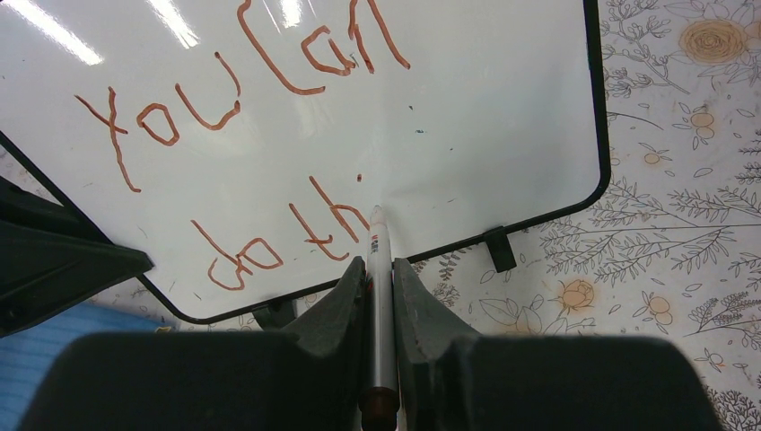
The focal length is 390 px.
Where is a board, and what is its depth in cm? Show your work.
Position in the image: (223, 121)
Edges: (26, 160), (607, 160)
Span in the image = 607 − 26 = 581 px
True span ≈ 31.8 cm
Distance from the camera = focal length × true span ÷ span in the image = 390 × 31.8 ÷ 581 = 21.3 cm
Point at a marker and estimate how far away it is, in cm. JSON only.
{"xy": [379, 397], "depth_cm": 8.3}
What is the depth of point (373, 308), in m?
0.111
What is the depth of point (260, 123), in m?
0.199
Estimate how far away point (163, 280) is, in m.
0.258
